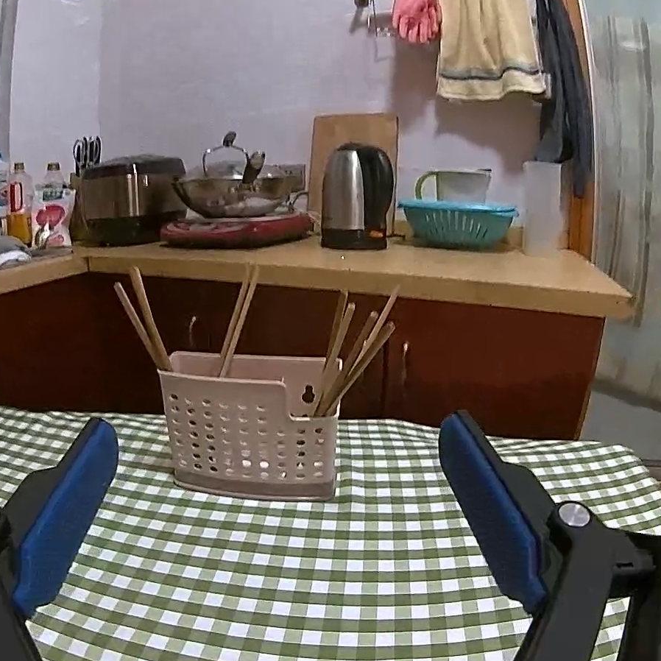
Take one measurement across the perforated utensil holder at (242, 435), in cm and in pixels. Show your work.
Real size ≈ 15.8 cm
Edge pixels: (244, 496), (250, 355)
Size in pixels = √((250 − 244)² + (496 − 355)²) = 141 px
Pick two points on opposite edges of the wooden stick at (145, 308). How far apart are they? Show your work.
Real size ≈ 11.2 cm
Edge pixels: (131, 266), (167, 371)
Size in pixels = √((167 − 131)² + (371 − 266)²) = 111 px
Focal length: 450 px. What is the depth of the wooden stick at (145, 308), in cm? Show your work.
Distance = focal length × real size / size in pixels = 450 × 11.2 / 111 = 45.4 cm
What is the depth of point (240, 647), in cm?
27.1
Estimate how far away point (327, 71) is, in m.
1.242
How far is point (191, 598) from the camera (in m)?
0.322
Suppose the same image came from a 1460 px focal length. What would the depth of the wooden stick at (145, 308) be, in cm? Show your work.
Distance = focal length × real size / size in pixels = 1460 × 11.2 / 111 = 147.3 cm
